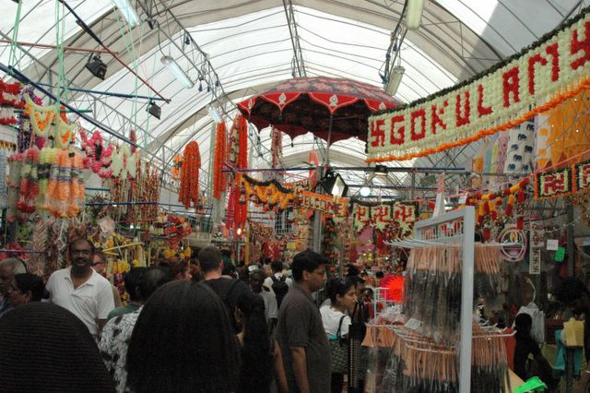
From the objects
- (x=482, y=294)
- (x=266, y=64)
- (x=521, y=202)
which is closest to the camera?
(x=482, y=294)

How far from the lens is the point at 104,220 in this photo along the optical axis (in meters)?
9.92

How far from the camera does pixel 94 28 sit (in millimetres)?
15094

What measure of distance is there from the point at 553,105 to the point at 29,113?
16.7 feet

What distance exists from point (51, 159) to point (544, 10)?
304 inches

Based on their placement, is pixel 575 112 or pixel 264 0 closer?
pixel 575 112

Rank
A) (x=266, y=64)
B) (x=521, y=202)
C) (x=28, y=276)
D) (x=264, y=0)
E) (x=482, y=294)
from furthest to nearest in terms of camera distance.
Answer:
1. (x=266, y=64)
2. (x=264, y=0)
3. (x=521, y=202)
4. (x=28, y=276)
5. (x=482, y=294)

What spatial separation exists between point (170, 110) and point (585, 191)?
1749 cm

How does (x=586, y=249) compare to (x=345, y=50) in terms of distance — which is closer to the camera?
(x=586, y=249)

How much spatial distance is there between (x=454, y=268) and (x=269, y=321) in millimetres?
4369

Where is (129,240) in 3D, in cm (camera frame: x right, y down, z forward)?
(-303, 80, 1285)

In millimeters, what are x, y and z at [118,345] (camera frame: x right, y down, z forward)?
(-776, 655, 3082)

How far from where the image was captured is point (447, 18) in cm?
1416

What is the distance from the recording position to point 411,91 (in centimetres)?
2061

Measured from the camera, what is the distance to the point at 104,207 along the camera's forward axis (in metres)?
12.9

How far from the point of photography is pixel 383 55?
19.5 m

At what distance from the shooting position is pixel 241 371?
12.3ft

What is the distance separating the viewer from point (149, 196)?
13648 mm

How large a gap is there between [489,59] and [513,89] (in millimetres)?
10090

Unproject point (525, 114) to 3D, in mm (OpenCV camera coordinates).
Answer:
(1457, -517, 4441)

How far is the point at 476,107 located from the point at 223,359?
128 inches

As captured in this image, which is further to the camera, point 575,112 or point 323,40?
point 323,40

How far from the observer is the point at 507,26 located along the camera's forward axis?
12.4 metres
